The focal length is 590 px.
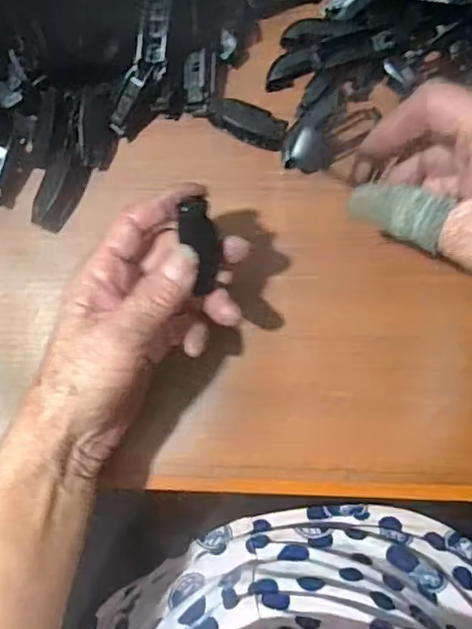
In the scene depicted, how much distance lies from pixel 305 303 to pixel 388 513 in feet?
0.62

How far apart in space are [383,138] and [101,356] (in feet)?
0.55

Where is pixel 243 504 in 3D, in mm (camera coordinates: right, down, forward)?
(4, 151, 470)

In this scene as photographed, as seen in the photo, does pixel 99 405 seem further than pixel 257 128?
No

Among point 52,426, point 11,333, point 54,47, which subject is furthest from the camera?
point 11,333

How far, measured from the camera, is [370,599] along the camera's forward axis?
1.203 ft

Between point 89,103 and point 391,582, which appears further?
point 391,582

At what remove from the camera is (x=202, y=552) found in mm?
434

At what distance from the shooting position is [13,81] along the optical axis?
33.2cm

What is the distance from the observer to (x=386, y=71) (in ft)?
1.21

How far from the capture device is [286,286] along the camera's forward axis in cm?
36.3

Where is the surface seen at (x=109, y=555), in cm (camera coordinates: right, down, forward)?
(-10.3, 19.5, 46.8)

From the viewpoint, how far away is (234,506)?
47.2 centimetres

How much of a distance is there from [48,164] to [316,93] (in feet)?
0.55

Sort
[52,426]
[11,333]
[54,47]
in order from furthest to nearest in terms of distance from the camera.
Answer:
[11,333] > [54,47] > [52,426]

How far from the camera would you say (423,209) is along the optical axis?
0.27 metres

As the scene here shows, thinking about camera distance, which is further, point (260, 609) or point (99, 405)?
point (260, 609)

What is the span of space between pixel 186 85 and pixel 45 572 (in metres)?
0.28

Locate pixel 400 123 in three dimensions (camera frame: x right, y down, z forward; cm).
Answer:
(7.5, -8.8, 28.1)

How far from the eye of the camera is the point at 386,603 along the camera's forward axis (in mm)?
370

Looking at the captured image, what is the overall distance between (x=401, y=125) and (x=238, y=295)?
0.444ft

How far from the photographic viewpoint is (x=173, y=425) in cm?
35.4

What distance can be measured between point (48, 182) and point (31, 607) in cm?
23.8
